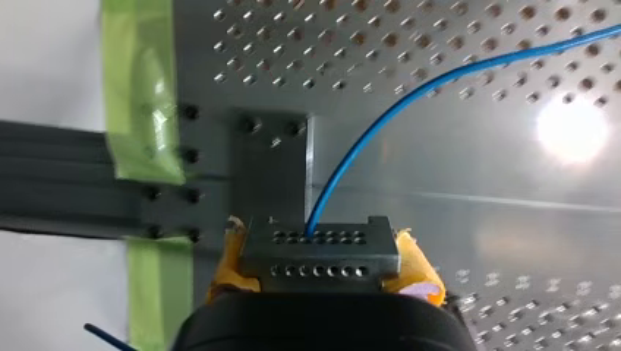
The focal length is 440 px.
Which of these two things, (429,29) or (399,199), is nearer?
(429,29)

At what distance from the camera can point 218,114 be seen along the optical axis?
0.984 ft

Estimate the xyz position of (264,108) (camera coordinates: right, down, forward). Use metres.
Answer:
(-0.032, -0.053, 0.295)

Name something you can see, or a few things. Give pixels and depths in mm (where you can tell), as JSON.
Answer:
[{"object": "connector", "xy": [320, 253]}, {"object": "blue cable", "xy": [409, 94]}, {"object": "counter", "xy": [475, 220], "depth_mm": 295}]

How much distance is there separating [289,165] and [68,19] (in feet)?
0.585

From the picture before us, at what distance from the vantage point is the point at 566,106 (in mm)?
273

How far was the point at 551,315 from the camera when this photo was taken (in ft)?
0.994

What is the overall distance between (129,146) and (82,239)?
86 millimetres

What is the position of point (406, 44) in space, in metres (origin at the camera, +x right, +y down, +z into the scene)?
(0.059, -0.090, 0.276)

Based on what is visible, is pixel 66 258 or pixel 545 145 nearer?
pixel 545 145

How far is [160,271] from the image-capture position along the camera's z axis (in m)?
0.332

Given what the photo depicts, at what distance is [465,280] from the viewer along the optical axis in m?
0.305

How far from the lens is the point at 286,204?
304 mm

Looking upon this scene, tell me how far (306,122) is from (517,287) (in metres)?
0.182

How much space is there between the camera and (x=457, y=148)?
0.939 feet

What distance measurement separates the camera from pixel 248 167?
30.2cm

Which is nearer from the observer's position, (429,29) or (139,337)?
(429,29)

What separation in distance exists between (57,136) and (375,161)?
23.4 centimetres
